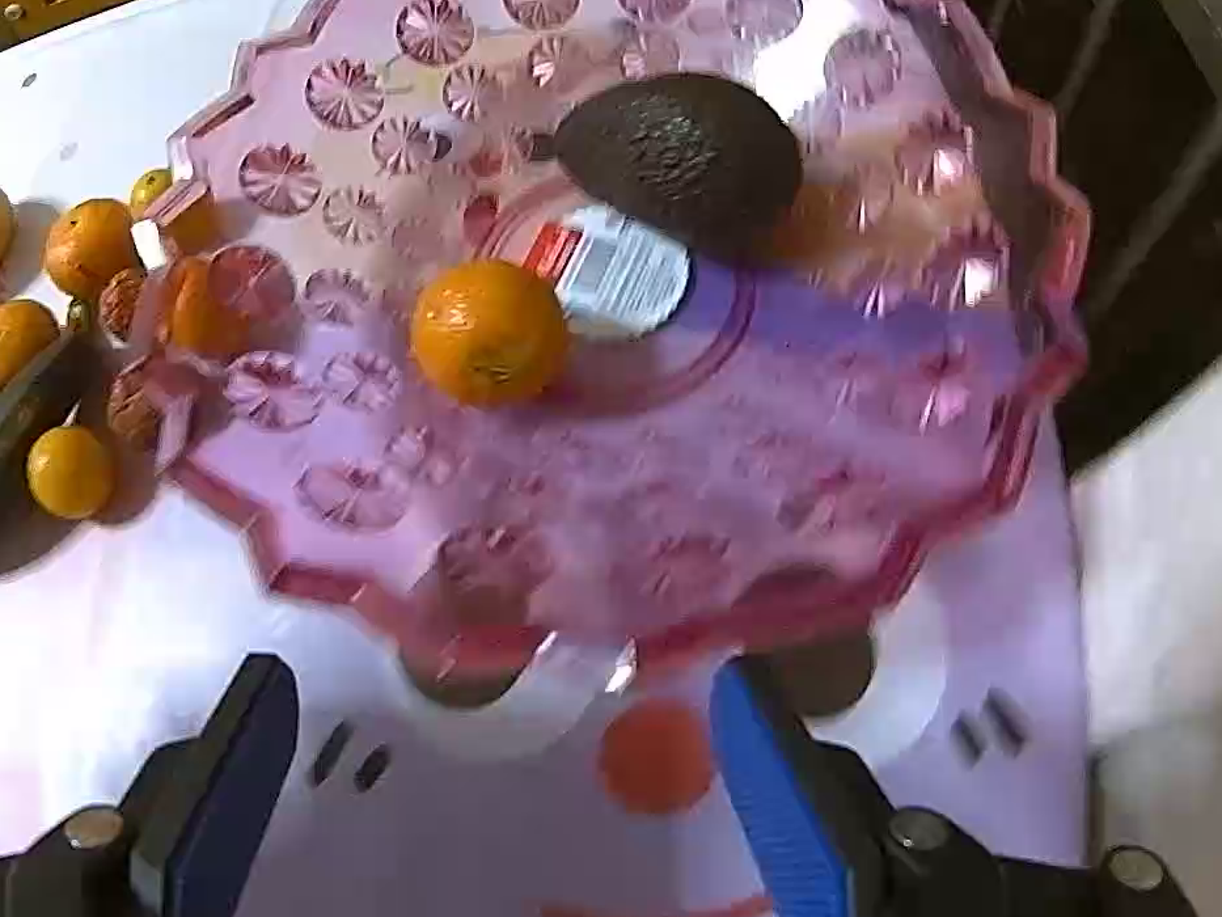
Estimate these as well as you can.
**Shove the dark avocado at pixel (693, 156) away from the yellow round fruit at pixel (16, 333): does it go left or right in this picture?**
right

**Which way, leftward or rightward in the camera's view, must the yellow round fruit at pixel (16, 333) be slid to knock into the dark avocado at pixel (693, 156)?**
rightward

